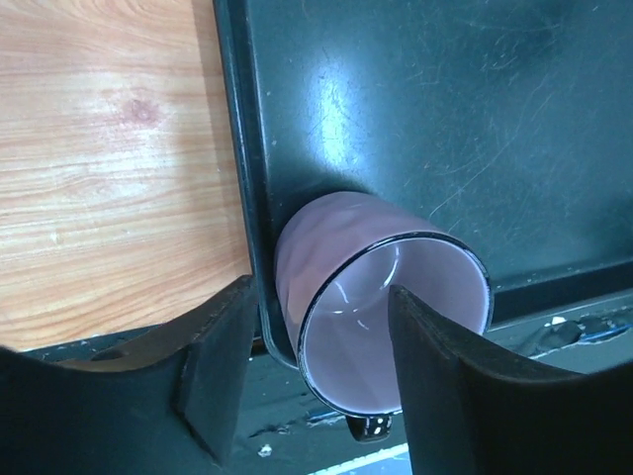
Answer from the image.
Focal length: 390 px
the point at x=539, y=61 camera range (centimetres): 22.9
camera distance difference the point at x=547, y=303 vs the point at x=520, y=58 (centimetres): 5.9
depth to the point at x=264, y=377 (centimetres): 24.8
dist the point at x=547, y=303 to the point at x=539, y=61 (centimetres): 16.8
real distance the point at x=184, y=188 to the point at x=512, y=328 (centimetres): 25.8
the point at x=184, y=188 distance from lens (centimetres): 19.9
